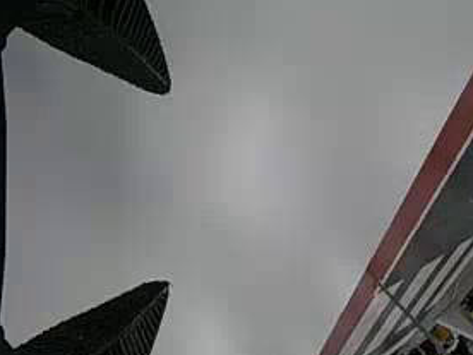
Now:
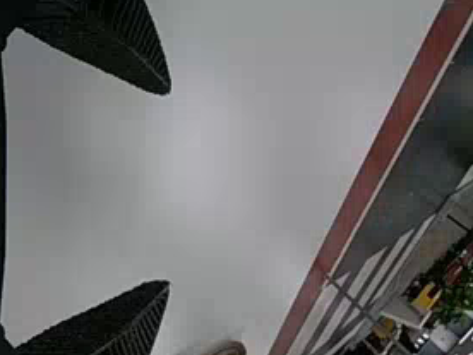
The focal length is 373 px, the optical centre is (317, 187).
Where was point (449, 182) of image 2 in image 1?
out of view
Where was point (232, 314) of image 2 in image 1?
[263, 350]
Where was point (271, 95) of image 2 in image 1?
[291, 159]
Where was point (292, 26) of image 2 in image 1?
[309, 94]
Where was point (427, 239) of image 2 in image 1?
out of view
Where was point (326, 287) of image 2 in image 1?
[378, 294]
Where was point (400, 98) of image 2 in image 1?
[461, 104]
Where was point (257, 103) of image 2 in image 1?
[276, 169]
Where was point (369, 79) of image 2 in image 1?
[404, 126]
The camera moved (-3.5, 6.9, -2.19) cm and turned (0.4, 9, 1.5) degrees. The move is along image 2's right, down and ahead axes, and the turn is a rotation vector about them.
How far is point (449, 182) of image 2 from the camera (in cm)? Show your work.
Match in image 1: out of view, so can't triangulate
Depth by eye ~ 567.1 cm
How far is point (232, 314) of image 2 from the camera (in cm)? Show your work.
Match in image 1: (263, 350)
Lens distortion: small
Without the rotation = (263, 350) rotated by (-0.4, -9, -1.5) degrees = (206, 361)
Parallax in y = 361 - 314 = 47 px
Pixels from centre = 361 - 187 = 174 px
Depth = (focal length * move down - pixels from centre * move ahead) / parallax = (373 * 6.9 - 174 * (-2.19)) / 47 = (2573.7 - (-381.06)) / 47 = 2954.76 / 47 = 62.9 cm
